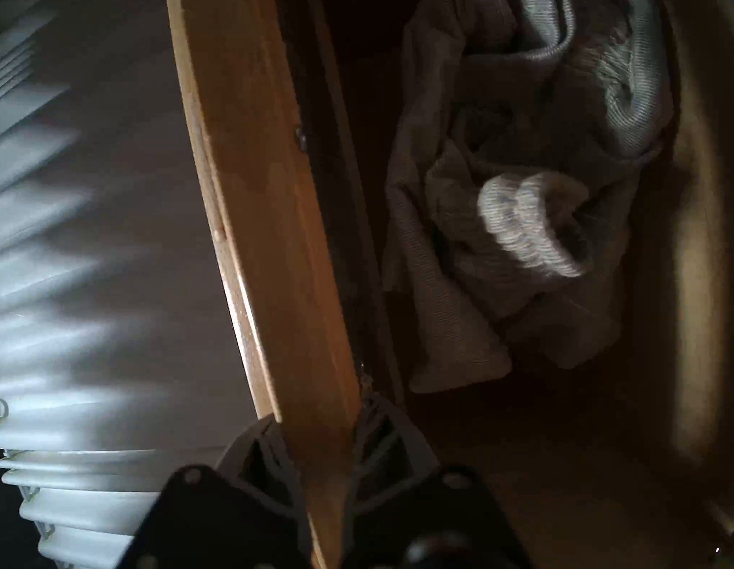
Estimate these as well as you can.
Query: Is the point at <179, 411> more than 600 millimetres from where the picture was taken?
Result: yes
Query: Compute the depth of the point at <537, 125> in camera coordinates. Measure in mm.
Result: 173 millimetres
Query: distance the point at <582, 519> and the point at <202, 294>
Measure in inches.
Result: 40.8 inches
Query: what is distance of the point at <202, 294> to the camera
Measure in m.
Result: 0.996 metres
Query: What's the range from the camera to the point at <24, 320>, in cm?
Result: 106.3 centimetres
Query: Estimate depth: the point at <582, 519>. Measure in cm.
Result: 16.1 centimetres
